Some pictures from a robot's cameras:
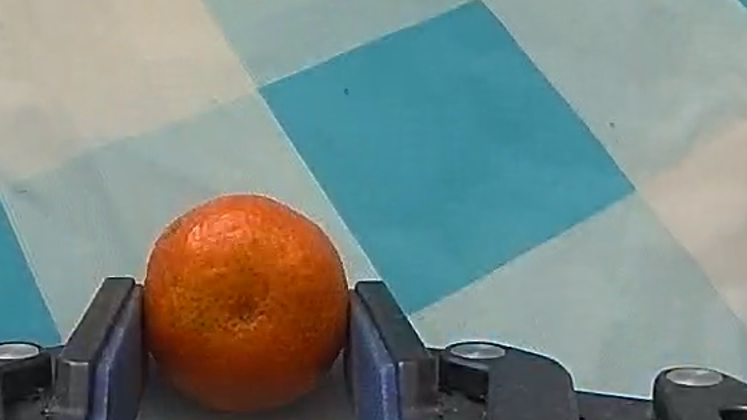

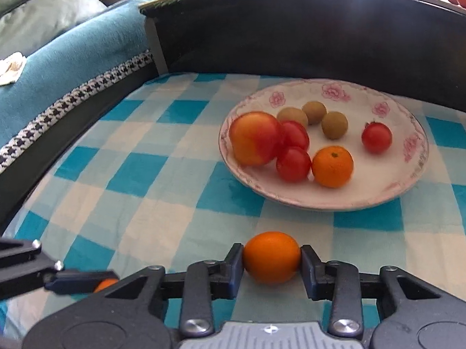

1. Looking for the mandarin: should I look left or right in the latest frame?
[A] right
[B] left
[A]
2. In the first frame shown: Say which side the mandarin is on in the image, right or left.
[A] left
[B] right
[A]
